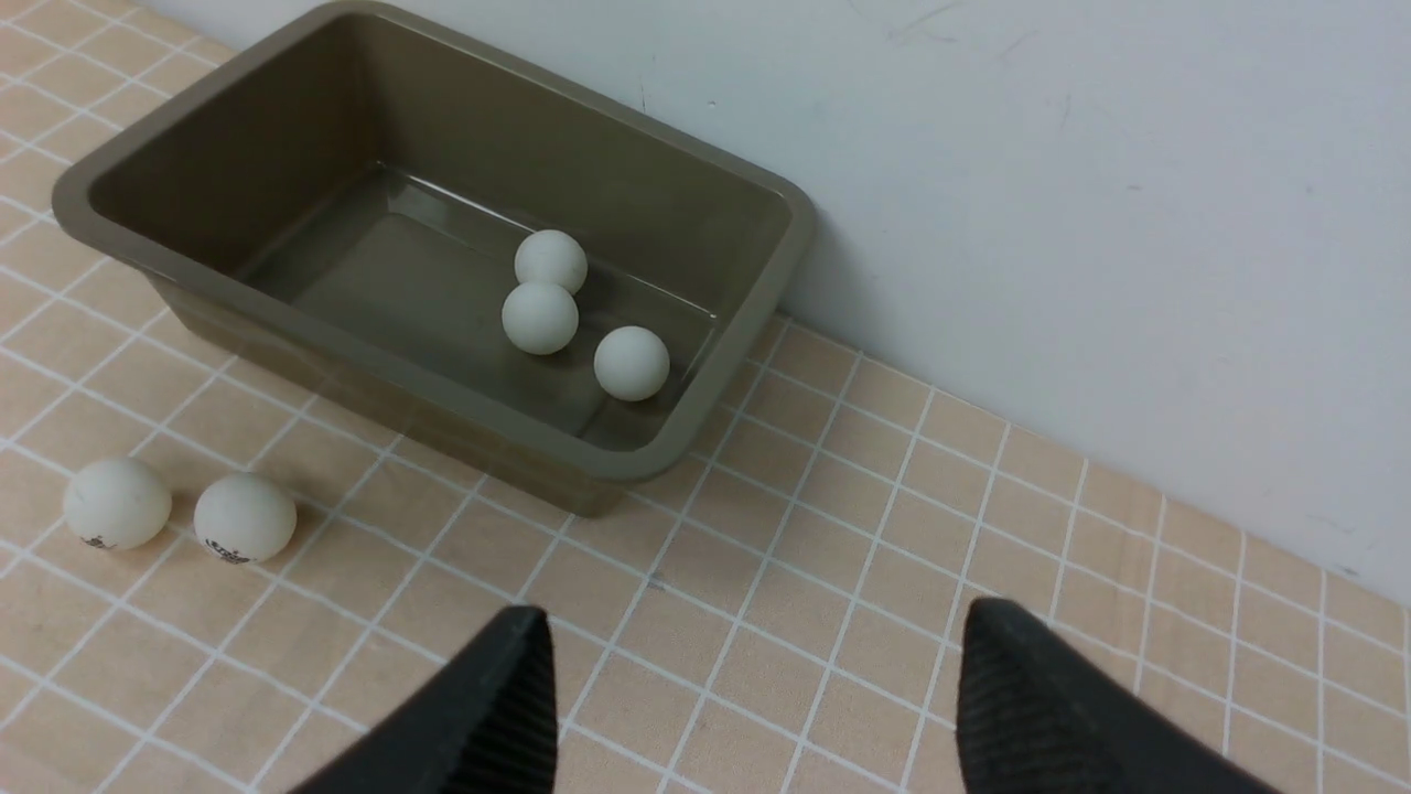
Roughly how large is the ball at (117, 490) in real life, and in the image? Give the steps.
Actual size ≈ 3.8 cm
Edges: (117, 458), (117, 548)
Apparent size = 548 - 458 = 90 px
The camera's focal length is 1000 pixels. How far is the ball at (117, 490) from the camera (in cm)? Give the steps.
Distance from the camera = focal length · actual size / apparent size = 1000 · 3.8 / 90 = 42.2 cm
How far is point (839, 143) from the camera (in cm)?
52.9
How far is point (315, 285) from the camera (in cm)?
55.8
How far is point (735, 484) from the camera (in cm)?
52.8
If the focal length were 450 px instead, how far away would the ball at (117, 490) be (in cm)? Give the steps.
Distance from the camera = focal length · actual size / apparent size = 450 · 3.8 / 90 = 19.0 cm
